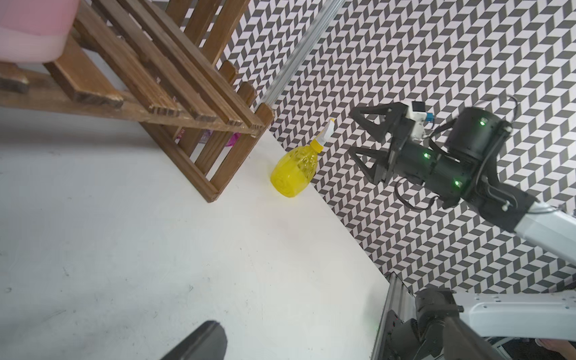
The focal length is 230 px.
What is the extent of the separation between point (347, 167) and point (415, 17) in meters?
0.44

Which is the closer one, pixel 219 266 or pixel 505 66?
pixel 219 266

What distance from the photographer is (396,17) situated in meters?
0.65

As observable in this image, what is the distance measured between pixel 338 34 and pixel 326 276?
2.244 ft

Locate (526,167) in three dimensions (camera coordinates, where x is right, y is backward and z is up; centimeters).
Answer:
(61.1, -51.0, 3.3)

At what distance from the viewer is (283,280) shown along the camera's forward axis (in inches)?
13.88

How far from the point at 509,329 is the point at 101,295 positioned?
1.708 feet

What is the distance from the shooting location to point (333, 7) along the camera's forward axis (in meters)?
0.71

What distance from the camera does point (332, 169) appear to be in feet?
2.46

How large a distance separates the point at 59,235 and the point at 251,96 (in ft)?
0.77

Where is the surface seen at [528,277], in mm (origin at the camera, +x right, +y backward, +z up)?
(637, -506, -241)

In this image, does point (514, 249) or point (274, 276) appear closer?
point (274, 276)

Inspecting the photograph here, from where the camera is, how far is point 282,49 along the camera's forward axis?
72.9 centimetres

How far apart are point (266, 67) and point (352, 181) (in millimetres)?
432

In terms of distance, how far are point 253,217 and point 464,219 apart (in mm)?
578

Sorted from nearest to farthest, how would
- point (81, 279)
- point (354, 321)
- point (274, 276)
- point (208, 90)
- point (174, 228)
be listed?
point (81, 279) < point (208, 90) < point (174, 228) < point (274, 276) < point (354, 321)

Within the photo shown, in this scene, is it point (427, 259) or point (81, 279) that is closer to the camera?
point (81, 279)

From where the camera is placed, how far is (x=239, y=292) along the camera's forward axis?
0.29 metres

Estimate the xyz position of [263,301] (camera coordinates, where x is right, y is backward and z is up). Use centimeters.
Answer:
(-3.2, -30.1, -15.6)

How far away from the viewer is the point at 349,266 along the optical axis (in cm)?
52.3

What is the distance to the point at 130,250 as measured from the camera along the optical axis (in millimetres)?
247

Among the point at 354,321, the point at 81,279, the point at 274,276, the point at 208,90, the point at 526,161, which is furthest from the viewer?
the point at 526,161

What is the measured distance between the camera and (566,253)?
267mm
